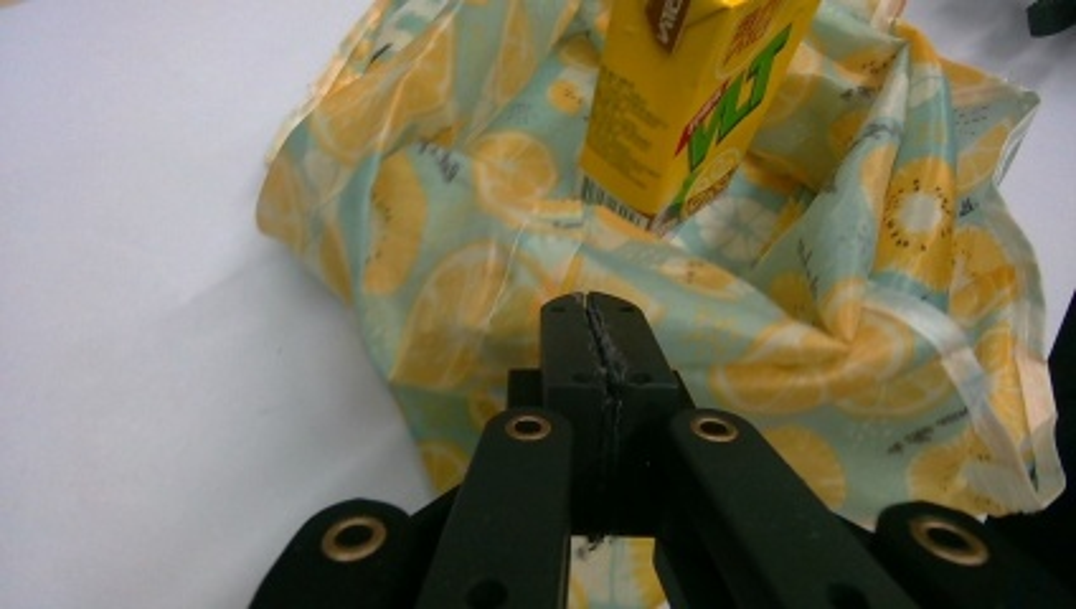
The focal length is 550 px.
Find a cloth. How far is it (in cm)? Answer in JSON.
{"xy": [826, 343], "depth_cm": 12.3}
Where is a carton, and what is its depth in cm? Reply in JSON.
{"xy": [691, 97], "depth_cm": 17.1}
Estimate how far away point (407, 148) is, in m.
0.155
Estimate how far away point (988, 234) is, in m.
0.198
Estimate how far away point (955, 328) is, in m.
0.135
